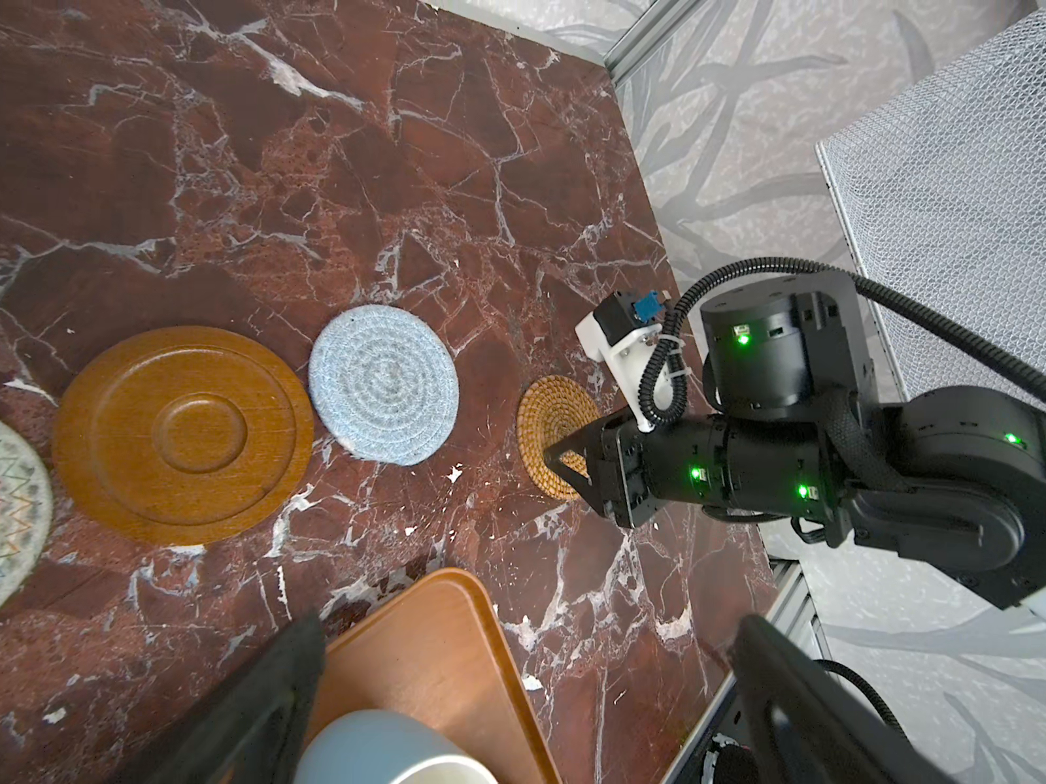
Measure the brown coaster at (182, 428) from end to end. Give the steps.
Real span ≈ 10.6 cm
Opposite edges: (183, 326), (183, 544)
Span in pixels = 544 - 326 = 218 px
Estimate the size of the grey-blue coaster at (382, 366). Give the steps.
Real span ≈ 10.3 cm
Opposite edges: (373, 460), (393, 308)
Span in pixels = √((393 - 373)² + (460 - 308)²) = 153 px
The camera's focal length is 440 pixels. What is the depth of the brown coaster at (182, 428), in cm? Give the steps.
Distance from the camera = focal length · real span / span in pixels = 440 · 10.6 / 218 = 21.4 cm
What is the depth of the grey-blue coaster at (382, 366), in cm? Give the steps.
Distance from the camera = focal length · real span / span in pixels = 440 · 10.3 / 153 = 29.6 cm
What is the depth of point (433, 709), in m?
0.284
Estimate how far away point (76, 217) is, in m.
0.228
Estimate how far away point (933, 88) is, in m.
0.416
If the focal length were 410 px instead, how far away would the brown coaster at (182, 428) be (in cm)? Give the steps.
Distance from the camera = focal length · real span / span in pixels = 410 · 10.6 / 218 = 19.9 cm
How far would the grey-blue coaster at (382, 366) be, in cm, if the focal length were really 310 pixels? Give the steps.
Distance from the camera = focal length · real span / span in pixels = 310 · 10.3 / 153 = 20.9 cm
